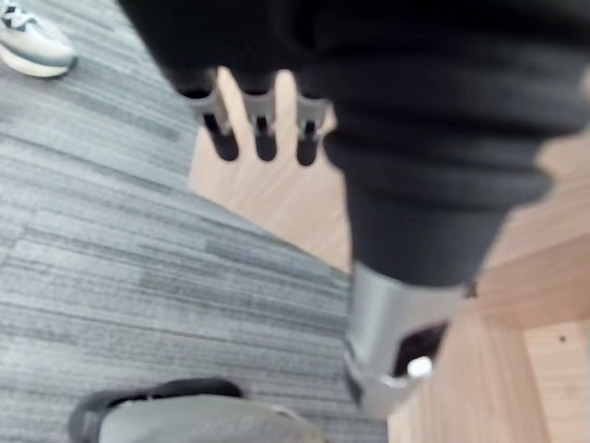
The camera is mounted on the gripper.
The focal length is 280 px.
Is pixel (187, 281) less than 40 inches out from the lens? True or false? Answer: true
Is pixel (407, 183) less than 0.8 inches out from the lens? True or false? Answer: false
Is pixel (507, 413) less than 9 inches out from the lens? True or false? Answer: false
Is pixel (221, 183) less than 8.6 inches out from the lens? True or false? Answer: false
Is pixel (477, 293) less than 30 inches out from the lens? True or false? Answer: true
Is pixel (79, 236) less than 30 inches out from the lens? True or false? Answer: true
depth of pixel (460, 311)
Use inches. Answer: 21.3 inches
